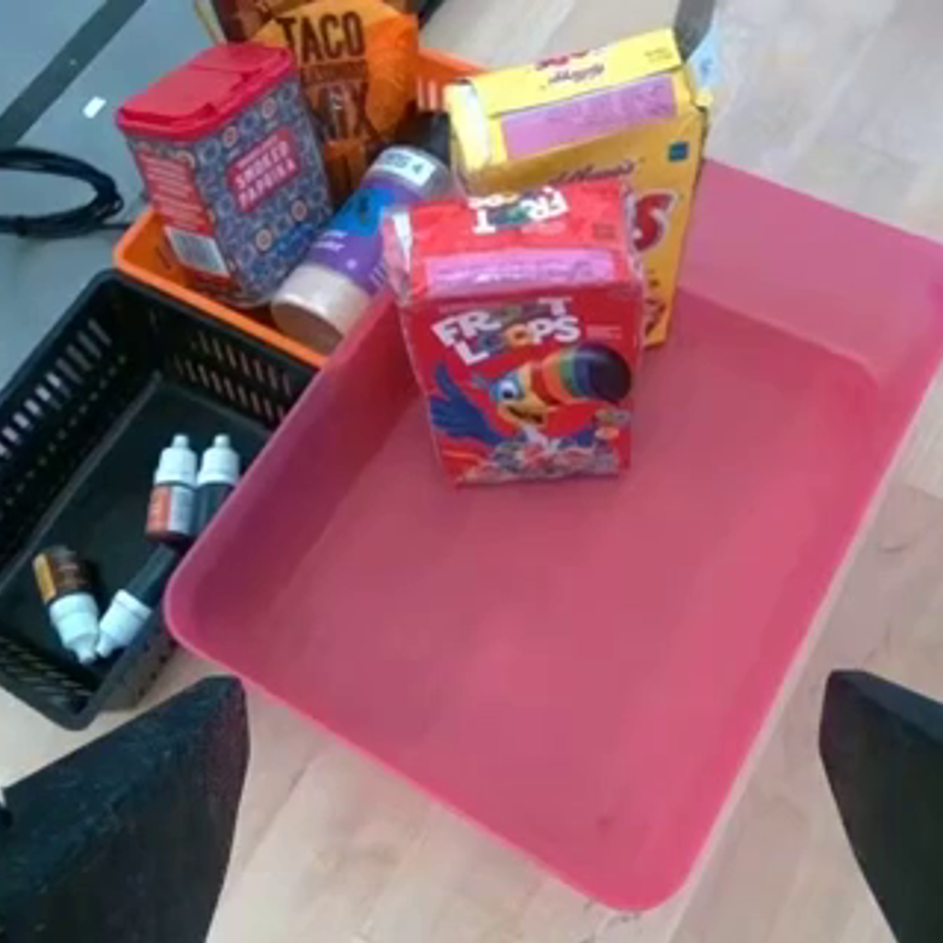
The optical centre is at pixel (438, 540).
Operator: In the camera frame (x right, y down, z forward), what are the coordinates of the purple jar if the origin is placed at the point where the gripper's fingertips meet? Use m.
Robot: (-0.048, -0.133, 0.268)
